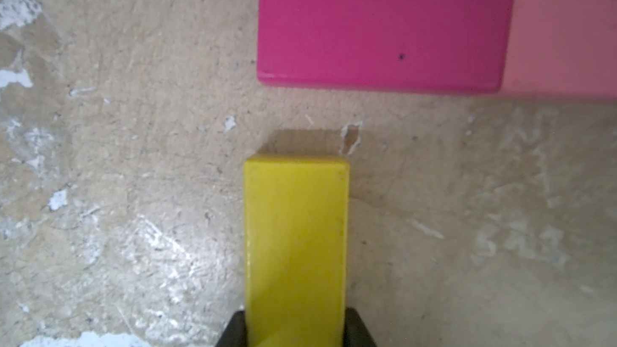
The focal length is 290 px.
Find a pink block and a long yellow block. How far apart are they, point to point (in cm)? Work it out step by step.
Pink block: at (606, 20), depth ≈ 6.7 cm
Long yellow block: at (295, 190), depth ≈ 7.7 cm
Offset across the image ≈ 8.2 cm
Depth offset = 7.7 − 6.7 = 1.0 cm
Distance = √(offset across the image² + depth offset²) = √(8.2² + 1.0²) = 8.3 cm
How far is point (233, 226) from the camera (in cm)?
9.5
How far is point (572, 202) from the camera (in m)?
0.087
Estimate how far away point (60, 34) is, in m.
0.090
